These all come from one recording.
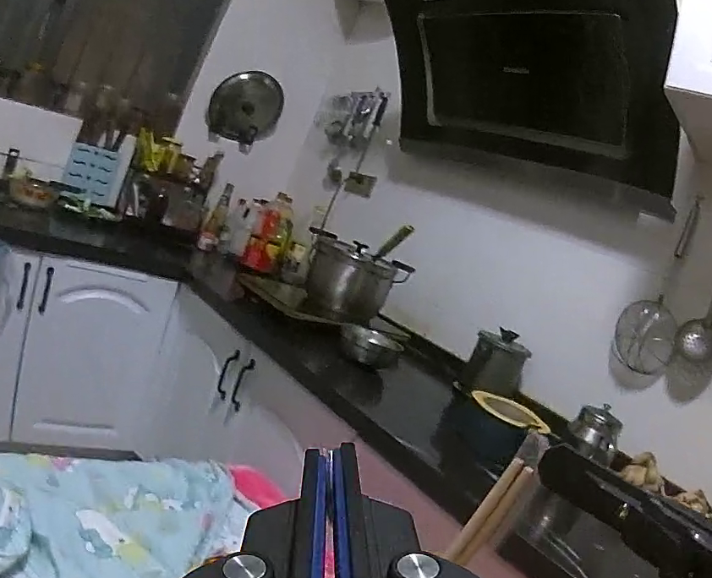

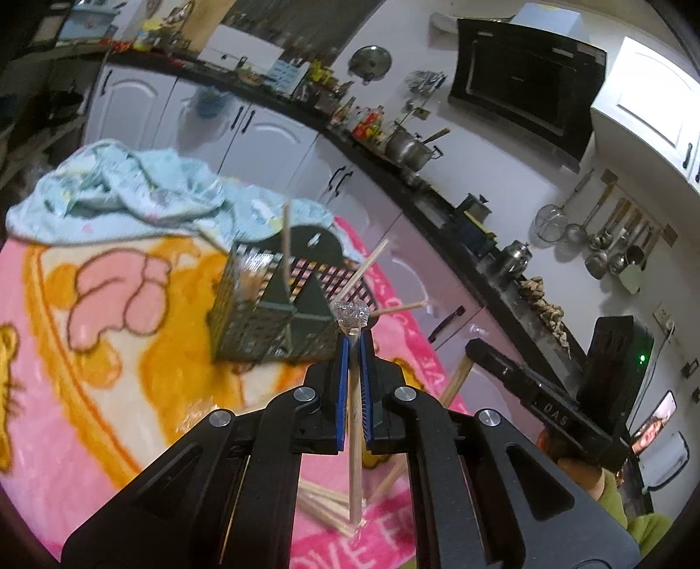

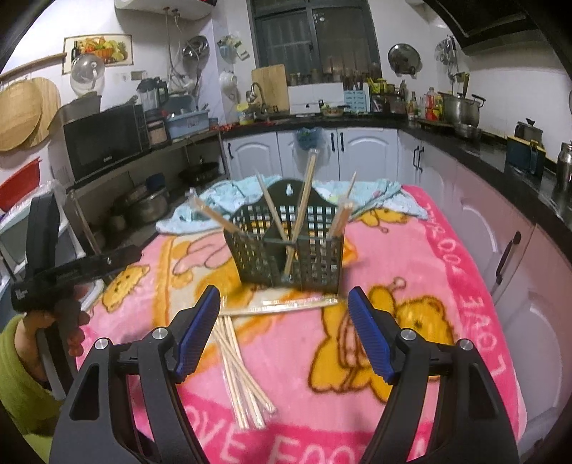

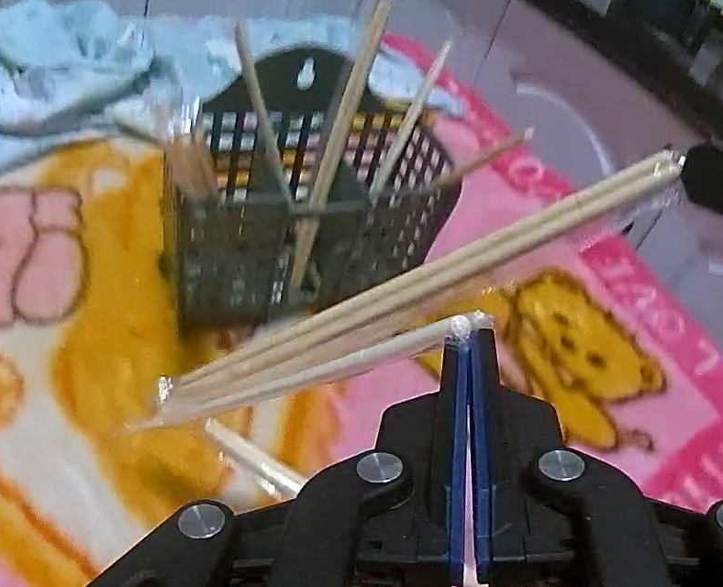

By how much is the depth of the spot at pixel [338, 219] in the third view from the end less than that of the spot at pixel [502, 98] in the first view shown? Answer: 0.46 m.
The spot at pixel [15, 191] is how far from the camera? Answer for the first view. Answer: Approximately 1.38 m.
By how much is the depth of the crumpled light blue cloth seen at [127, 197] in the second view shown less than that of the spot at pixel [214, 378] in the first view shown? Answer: 0.91 m.
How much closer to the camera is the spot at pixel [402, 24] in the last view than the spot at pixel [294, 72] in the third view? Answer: 0.66 m.
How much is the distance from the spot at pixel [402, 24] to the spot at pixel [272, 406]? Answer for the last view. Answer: Approximately 0.90 m.
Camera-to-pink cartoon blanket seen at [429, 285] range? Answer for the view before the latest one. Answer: Approximately 0.31 m.
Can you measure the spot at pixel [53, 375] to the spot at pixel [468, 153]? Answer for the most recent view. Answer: Approximately 0.47 m.
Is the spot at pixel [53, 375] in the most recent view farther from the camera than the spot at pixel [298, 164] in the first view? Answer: No.
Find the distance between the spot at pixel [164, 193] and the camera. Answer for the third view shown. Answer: Approximately 1.06 m.
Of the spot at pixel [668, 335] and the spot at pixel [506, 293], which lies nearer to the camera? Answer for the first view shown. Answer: The spot at pixel [668, 335].
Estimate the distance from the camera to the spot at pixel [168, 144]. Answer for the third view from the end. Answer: Approximately 0.99 m.
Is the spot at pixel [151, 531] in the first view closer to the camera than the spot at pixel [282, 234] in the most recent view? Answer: No.
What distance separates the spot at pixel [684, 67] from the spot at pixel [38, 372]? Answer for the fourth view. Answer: Approximately 0.68 m.
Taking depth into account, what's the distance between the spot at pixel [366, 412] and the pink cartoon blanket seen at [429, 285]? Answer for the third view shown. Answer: Approximately 0.23 m.
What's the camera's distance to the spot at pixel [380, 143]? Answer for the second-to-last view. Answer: Approximately 1.25 m.
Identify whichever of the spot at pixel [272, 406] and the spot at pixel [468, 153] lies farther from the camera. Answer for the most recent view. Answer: The spot at pixel [468, 153].
